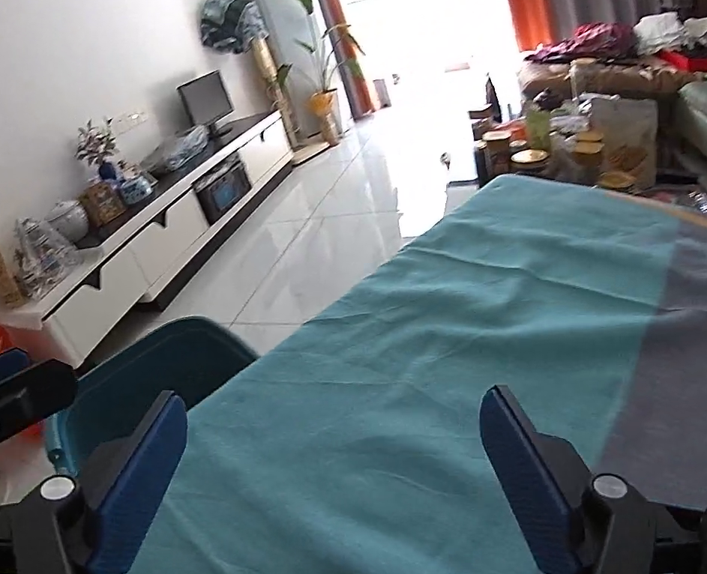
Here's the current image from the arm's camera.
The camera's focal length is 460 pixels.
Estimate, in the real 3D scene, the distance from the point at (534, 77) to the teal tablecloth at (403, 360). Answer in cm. 220.4 cm.
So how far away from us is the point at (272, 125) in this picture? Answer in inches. 109.7 in.
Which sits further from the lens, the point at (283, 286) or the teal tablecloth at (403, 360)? The point at (283, 286).
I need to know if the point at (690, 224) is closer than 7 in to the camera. Nope.
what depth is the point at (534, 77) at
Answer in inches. 77.7 in.
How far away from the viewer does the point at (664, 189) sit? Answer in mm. 886 mm.
